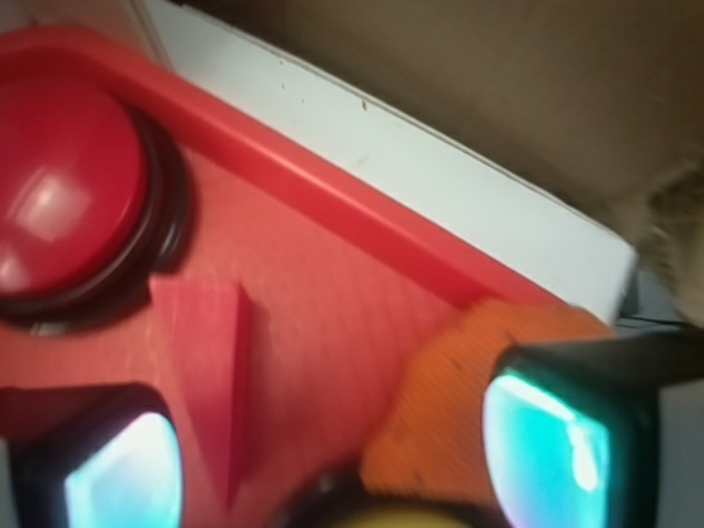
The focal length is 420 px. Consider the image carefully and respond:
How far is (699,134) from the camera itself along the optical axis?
5.04 inches

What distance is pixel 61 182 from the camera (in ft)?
0.388

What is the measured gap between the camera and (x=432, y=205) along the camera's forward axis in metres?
0.165

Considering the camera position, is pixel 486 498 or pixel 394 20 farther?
pixel 394 20

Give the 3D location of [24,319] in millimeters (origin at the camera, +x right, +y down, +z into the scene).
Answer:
(-100, 17, 119)

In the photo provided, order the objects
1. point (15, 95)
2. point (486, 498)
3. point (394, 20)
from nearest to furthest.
point (486, 498) → point (15, 95) → point (394, 20)

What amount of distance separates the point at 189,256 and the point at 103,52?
8.2 centimetres

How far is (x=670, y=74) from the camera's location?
11.8 centimetres

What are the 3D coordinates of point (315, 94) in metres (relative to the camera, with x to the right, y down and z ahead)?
(-0.015, -0.070, 0.171)

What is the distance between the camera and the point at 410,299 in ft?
0.493

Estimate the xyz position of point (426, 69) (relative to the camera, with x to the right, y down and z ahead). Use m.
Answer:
(0.030, -0.078, 0.165)

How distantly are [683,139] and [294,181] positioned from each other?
0.131 metres

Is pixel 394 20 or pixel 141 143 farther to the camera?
pixel 394 20

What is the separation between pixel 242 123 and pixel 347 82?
0.063 m

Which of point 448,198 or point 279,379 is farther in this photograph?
point 448,198

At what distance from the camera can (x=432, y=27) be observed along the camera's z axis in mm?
148

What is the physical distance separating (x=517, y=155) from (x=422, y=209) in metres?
0.050

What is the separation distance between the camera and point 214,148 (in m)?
0.149

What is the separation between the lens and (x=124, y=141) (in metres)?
0.125

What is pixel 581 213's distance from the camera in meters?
0.175

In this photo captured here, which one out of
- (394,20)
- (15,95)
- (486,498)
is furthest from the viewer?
(394,20)

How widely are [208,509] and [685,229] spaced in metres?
0.209

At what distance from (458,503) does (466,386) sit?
3.0 cm
